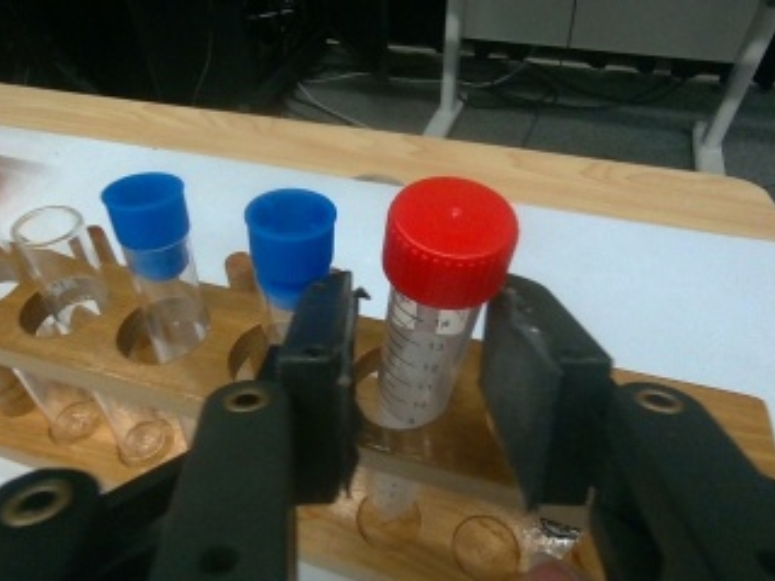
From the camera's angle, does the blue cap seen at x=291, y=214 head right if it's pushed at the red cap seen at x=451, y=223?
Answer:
yes
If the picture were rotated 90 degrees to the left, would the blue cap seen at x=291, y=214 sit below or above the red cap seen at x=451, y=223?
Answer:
below
